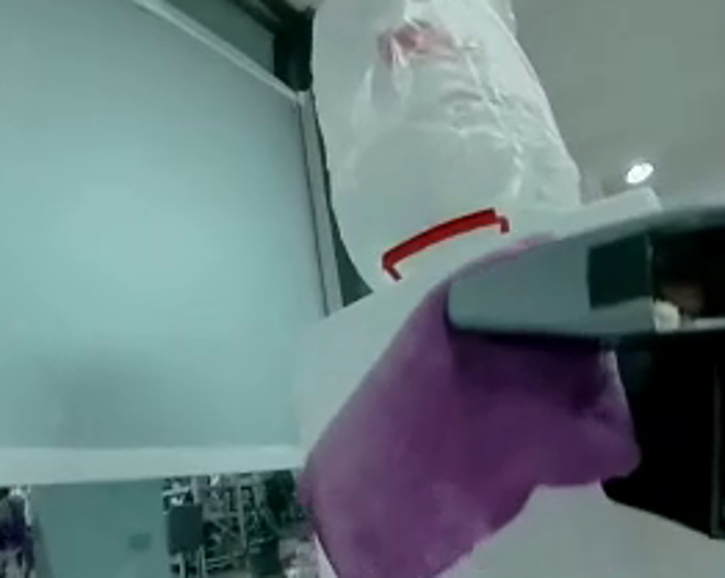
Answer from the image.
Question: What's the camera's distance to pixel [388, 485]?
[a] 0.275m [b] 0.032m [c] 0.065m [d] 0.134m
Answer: [d]

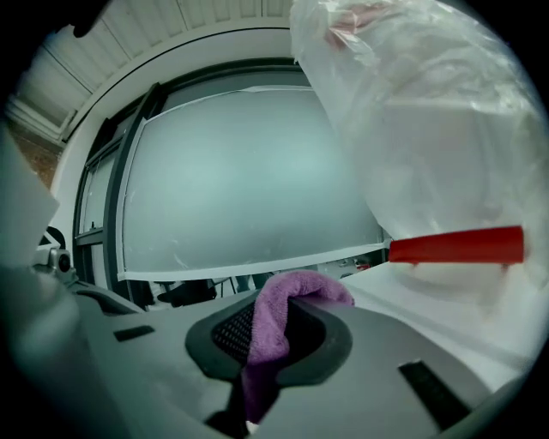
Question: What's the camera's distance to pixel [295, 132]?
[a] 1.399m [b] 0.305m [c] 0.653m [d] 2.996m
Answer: [c]

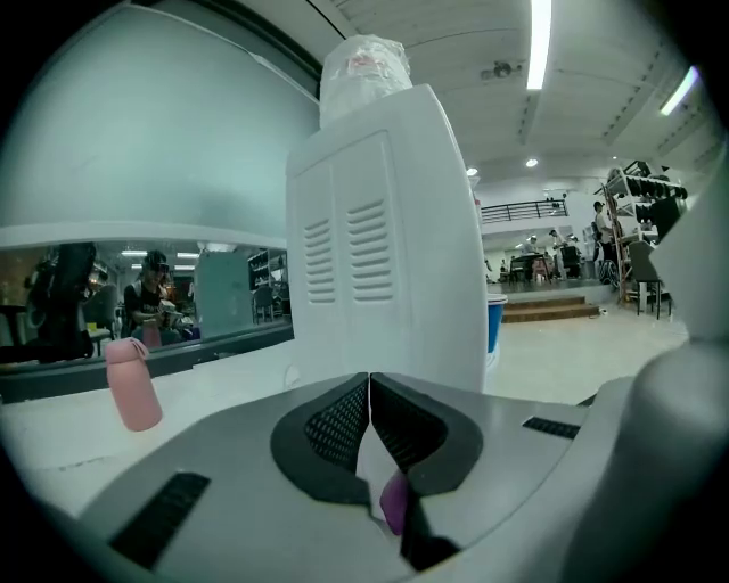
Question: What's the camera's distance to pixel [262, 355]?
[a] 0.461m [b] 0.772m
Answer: [a]

